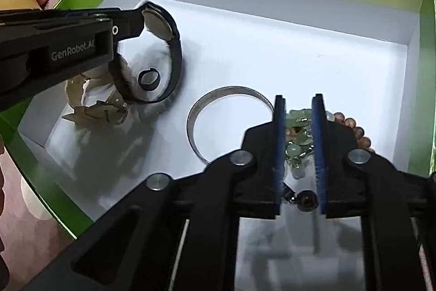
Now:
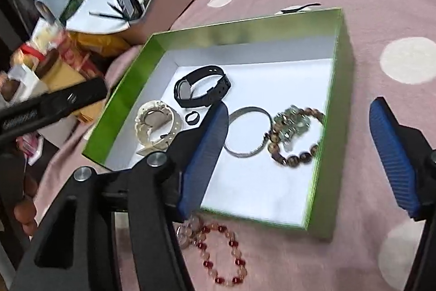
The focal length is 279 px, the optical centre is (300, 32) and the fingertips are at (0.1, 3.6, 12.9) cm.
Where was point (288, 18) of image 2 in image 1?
out of view
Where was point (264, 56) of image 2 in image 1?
[276, 10]
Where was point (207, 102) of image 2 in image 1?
[175, 58]
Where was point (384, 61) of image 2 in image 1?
out of view
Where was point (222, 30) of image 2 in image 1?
out of view
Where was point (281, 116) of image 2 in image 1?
[297, 118]
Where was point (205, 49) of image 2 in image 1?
out of view
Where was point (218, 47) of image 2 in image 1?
out of view
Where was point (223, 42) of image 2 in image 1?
out of view
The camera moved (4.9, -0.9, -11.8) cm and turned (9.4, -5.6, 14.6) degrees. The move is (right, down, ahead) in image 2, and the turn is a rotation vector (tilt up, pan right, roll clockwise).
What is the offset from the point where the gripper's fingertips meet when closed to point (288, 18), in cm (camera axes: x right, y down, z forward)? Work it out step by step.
In image 1: out of view, so can't triangulate
Depth by eye: about 29.3 cm
Right of the camera = (x - centre x) * depth / focal length = (288 - 300) * 29.3 / 279 = -1.3 cm
Down from the camera = (y - centre y) * depth / focal length = (18 - 32) * 29.3 / 279 = -1.5 cm
From the fingertips = (right, down, depth) - fingertips = (-1.3, -1.5, 29.3) - (0.1, 3.6, 12.9) = (-1.4, -5.1, 16.4) cm
If I closed now, would that point be between the fingertips? no
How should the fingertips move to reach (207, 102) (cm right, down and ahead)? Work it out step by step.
In image 1: (175, 58)
Lens distortion: large, but it has little effect on this depth
With the camera's turn undone = (175, 58) rotated by (-9.4, 5.6, -14.6) degrees = (218, 131)
Parallax in y = 131 - 102 = 29 px
Pixels from centre = 131 - 32 = 99 px
Depth = (focal length * move down - pixels from centre * move ahead) / parallax = (279 * (-0.9) - 99 * (-11.8)) / 29 = (-251.1 - (-1168.2)) / 29 = 917.1 / 29 = 31.6 cm
Right of the camera: about -11.3 cm
Down from the camera: about 8.5 cm
From the fingertips = (right, down, depth) - fingertips = (-11.3, 8.5, 31.6) - (0.1, 3.6, 12.9) = (-11.4, 4.9, 18.7) cm
If I closed now, would that point be between the fingertips? no
